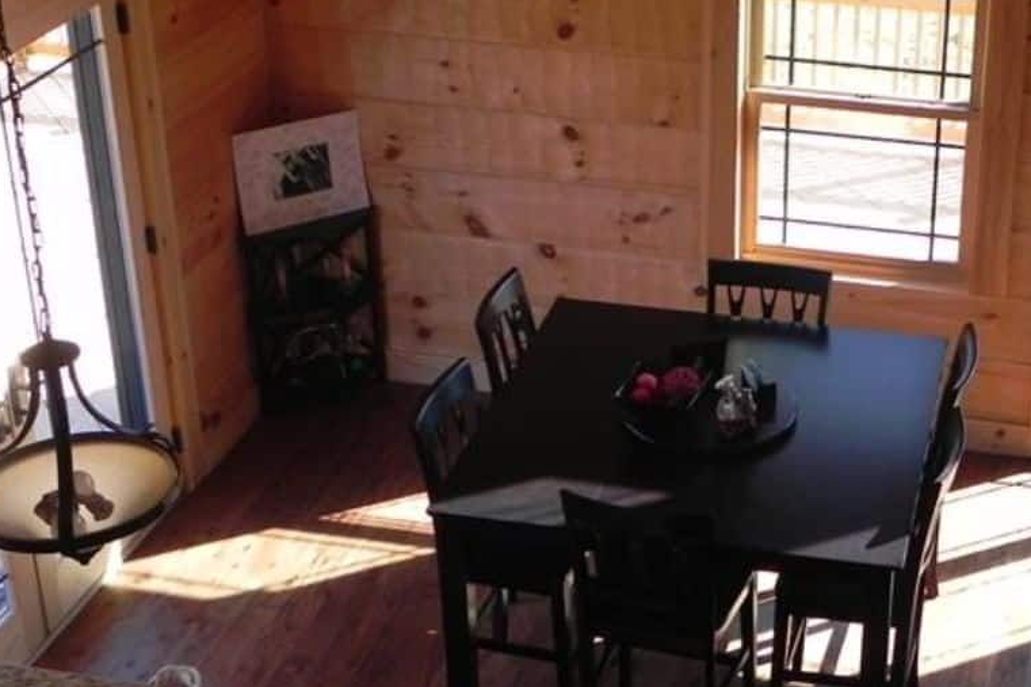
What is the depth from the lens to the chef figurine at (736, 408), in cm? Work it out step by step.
Edges: (736, 371), (736, 436)
Real size parallel to the image plane ≈ 17.8 cm
Apparent size = 436 - 371 = 65 px
Focal length ≈ 1780 px
Distance = focal length * real size / apparent size = 1780 * 17.8 / 65 = 487.4 cm
